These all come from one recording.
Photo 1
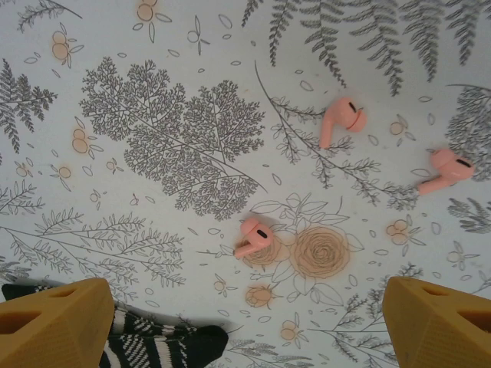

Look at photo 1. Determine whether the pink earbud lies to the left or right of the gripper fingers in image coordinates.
right
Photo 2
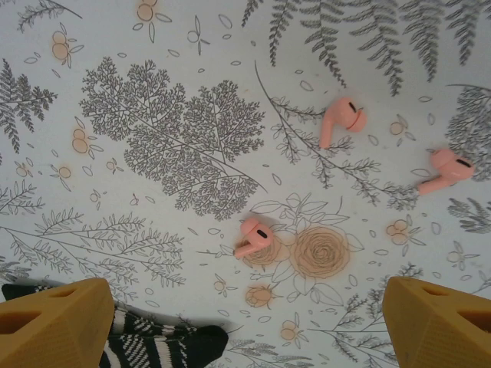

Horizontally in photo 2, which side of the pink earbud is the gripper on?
left
